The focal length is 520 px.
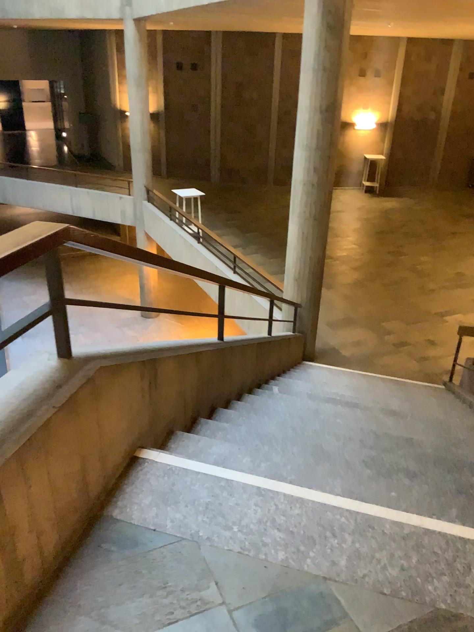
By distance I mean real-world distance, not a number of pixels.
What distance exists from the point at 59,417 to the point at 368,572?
3.38 ft

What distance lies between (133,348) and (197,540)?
759 millimetres

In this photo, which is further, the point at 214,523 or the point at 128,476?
the point at 128,476

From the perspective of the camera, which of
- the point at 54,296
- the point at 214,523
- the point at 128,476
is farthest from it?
the point at 128,476

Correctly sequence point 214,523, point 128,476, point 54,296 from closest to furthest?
point 54,296 → point 214,523 → point 128,476

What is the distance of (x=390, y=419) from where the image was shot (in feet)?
11.5

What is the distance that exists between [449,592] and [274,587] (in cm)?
51

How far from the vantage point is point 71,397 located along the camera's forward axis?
155cm

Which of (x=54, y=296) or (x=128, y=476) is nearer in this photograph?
(x=54, y=296)

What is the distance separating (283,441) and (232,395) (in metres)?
0.88

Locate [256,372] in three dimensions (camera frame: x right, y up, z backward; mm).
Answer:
(160, -493, -4051)

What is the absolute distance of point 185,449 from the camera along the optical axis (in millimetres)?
2332

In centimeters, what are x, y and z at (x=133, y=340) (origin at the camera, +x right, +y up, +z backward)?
(-44, -13, -222)

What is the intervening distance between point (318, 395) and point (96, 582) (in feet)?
9.25

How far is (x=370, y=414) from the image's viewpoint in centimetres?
362

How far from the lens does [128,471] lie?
1967 millimetres

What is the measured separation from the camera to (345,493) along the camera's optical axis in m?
1.94

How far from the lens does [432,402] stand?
14.5 ft

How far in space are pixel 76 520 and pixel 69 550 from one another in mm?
88

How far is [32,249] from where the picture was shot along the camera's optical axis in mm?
1360

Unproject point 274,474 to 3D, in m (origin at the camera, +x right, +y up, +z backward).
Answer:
(0.15, -0.66, -2.10)

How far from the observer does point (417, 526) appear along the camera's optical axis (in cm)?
175
